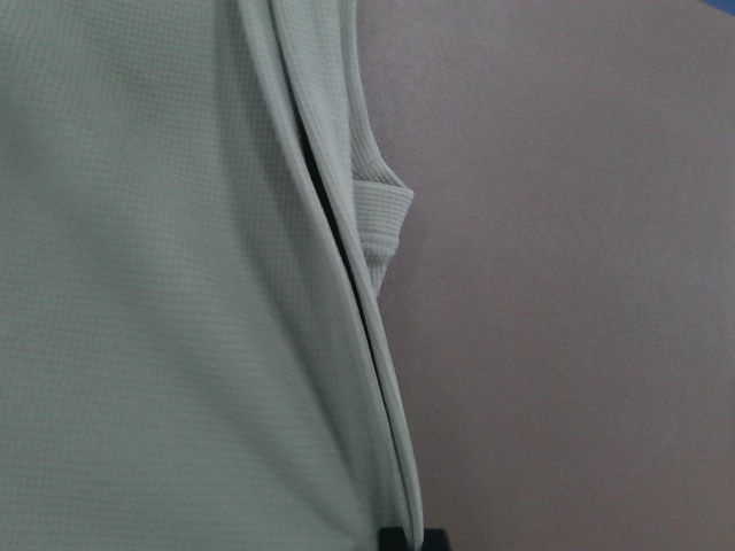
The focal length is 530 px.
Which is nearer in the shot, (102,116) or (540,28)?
(102,116)

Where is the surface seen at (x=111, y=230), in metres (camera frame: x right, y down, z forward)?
(-0.078, -0.013, 0.162)

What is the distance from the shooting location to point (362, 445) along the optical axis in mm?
168

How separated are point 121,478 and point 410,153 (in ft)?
0.491

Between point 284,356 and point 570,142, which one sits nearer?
point 284,356

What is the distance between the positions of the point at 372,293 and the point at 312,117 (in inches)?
2.43

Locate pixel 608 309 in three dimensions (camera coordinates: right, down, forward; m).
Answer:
(0.103, 0.015, 0.229)

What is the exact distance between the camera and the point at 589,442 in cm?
21.6

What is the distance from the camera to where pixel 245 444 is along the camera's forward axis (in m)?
0.165

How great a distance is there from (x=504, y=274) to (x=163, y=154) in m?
0.135

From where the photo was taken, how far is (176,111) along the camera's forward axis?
7.06 inches

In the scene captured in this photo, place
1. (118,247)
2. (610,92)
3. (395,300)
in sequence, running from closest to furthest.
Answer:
(118,247) < (395,300) < (610,92)

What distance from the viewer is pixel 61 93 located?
6.49 inches

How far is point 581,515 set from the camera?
0.209m

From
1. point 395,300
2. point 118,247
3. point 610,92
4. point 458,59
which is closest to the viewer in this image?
point 118,247

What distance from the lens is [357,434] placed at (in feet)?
0.552

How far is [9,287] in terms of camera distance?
6.23 inches

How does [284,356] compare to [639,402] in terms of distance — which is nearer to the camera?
[284,356]

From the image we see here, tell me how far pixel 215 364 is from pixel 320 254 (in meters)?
0.048

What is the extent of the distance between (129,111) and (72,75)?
1.9 cm

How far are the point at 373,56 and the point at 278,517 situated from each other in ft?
0.559

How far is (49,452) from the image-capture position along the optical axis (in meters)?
0.152

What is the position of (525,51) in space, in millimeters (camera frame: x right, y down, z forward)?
(70, -99, 236)
